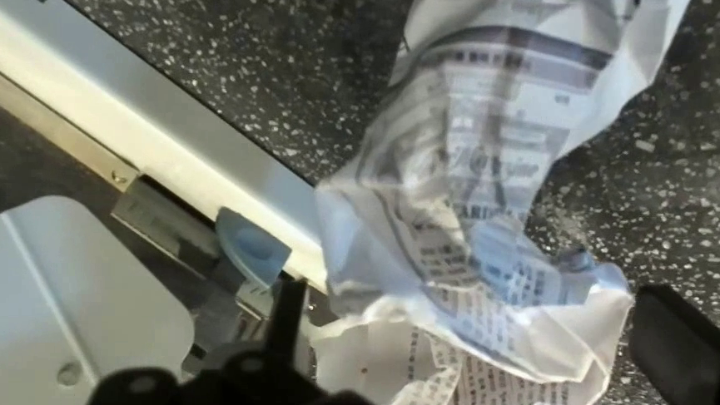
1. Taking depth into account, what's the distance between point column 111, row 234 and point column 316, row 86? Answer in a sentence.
It comes to 9.1 centimetres.
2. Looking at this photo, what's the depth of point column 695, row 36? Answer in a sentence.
The camera is 14.2 centimetres from point column 695, row 36.
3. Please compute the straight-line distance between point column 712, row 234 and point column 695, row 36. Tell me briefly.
About 7.0 centimetres.
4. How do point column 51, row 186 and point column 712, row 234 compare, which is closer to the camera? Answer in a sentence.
Point column 712, row 234 is in front.
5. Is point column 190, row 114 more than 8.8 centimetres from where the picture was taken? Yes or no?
yes
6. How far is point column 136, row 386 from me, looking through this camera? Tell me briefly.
10.4 centimetres or so.
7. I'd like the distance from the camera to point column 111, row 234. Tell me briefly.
Roughly 21.4 centimetres from the viewpoint.
